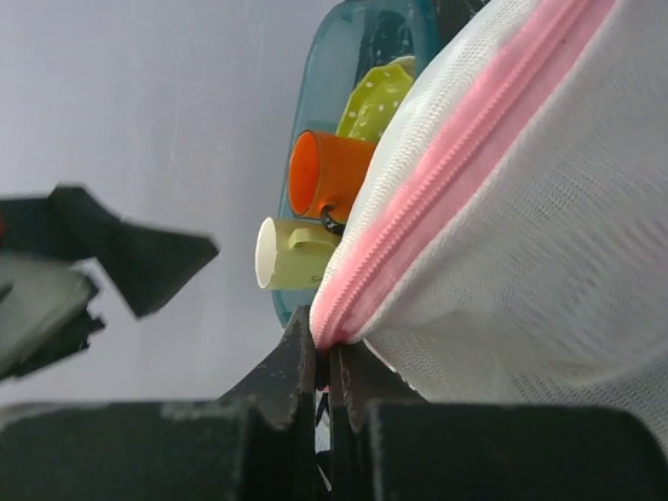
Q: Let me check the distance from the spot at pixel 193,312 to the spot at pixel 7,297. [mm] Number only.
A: 530
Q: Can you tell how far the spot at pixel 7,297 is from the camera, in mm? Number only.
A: 186
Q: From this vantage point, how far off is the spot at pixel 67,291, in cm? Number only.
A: 18.0
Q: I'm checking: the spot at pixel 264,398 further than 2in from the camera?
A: yes
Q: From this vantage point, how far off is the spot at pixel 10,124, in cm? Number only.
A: 53.8
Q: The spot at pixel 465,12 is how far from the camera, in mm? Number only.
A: 435
